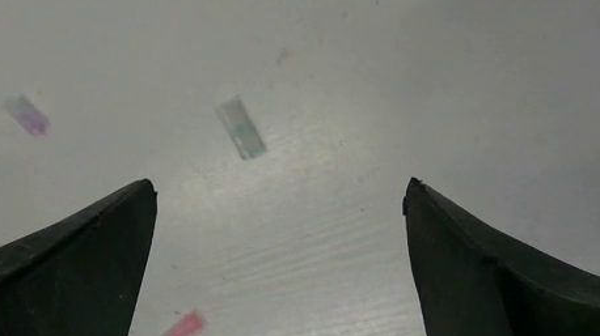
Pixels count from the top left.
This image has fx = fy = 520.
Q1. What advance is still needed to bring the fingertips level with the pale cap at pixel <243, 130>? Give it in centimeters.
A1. Approx. 13.7 centimeters

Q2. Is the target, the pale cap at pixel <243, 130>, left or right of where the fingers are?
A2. Left

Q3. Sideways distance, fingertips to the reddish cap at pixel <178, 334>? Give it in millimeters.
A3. Left by 77 millimeters

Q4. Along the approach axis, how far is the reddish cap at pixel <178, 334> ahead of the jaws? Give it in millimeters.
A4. Approx. 38 millimeters

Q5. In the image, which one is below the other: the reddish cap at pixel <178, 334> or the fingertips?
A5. The reddish cap at pixel <178, 334>

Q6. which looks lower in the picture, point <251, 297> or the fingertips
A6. Point <251, 297>

